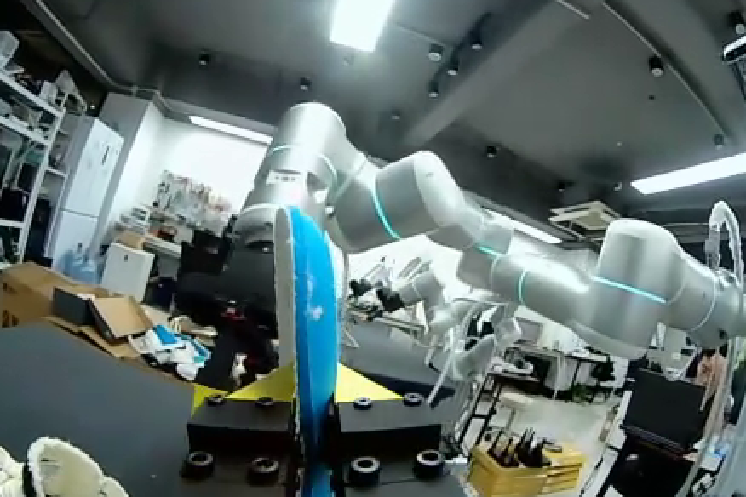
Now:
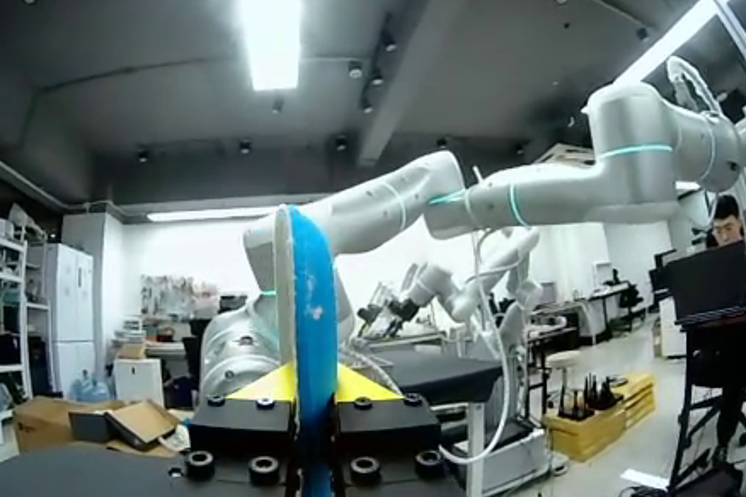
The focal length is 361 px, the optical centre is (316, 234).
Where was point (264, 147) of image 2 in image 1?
[323, 90]
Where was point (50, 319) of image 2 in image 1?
[64, 186]
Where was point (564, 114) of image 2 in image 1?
[615, 176]
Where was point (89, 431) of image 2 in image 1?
[67, 310]
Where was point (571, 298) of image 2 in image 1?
[550, 346]
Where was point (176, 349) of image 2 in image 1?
[172, 250]
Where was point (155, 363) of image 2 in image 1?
[149, 257]
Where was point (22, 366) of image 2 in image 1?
[23, 225]
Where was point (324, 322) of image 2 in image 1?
moved
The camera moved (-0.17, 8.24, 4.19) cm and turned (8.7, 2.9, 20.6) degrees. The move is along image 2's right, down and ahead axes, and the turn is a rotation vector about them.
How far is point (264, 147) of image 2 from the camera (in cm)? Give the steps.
Match in image 1: (323, 90)
Lens distortion: too large to triangulate
Depth ≈ 472.5 cm
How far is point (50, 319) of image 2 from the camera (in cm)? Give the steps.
Match in image 1: (64, 186)
Lens distortion: too large to triangulate
Depth ≈ 292.0 cm
